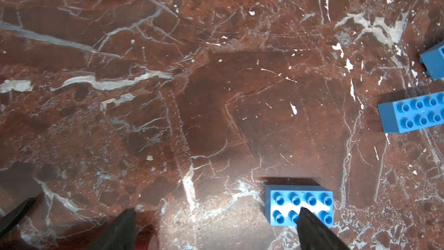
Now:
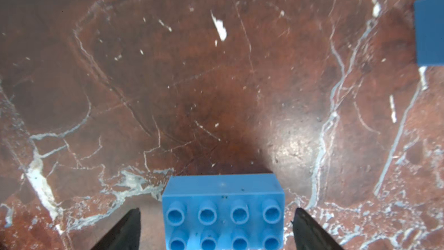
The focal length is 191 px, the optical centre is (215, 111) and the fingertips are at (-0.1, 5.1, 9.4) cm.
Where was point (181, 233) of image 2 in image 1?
[281, 211]
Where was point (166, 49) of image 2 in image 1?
[268, 116]
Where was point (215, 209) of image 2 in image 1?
[300, 197]
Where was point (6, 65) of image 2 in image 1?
[187, 118]
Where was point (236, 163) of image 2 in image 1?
[301, 178]
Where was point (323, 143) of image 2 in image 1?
[345, 169]
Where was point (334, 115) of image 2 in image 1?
[349, 154]
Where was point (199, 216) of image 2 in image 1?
[292, 200]
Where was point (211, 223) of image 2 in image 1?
[298, 205]
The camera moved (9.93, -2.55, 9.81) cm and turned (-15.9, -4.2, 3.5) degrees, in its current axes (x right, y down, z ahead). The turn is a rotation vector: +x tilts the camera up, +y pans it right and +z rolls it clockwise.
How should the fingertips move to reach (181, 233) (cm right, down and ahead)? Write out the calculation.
Match in image 1: (281, 211)
Lens distortion: small
Corrected for the turn = (281, 211) rotated by (15.9, 4.2, -3.5) degrees = (294, 148)
Parallax in x = 294 - 181 = 113 px
Pixels from centre = 294 - 215 = 79 px
Depth = (focal length × move right - pixels from centre × move ahead) / parallax = (191 × 9.93 - 79 × 9.81) / 113 = (1896.63 - 774.99) / 113 = 1121.64 / 113 = 9.9 cm
Right of the camera ≈ -1.8 cm
Down from the camera ≈ 5.9 cm
From the fingertips = (right, down, depth) - fingertips = (-1.8, 5.9, 9.9) - (-0.1, 5.1, 9.4) = (-1.7, 0.8, 0.5) cm
Would the fingertips close on that exact spot? yes
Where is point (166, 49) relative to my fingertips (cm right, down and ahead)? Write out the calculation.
Match in image 1: (268, 116)
Lens distortion: small
Corrected for the turn = (268, 116) rotated by (15.9, 4.2, -3.5) degrees = (284, 57)
Parallax in x = 284 - 166 = 118 px
Pixels from centre = 284 - 215 = 69 px
Depth = (focal length × move right - pixels from centre × move ahead) / parallax = (191 × 9.93 - 69 × 9.81) / 118 = (1896.63 - 676.89) / 118 = 1219.74 / 118 = 10.3 cm
Right of the camera ≈ -2.7 cm
Down from the camera ≈ -3.1 cm
From the fingertips = (right, down, depth) - fingertips = (-2.7, -3.1, 10.3) - (-0.1, 5.1, 9.4) = (-2.6, -8.2, 0.9) cm
Would the fingertips close on that exact spot? no
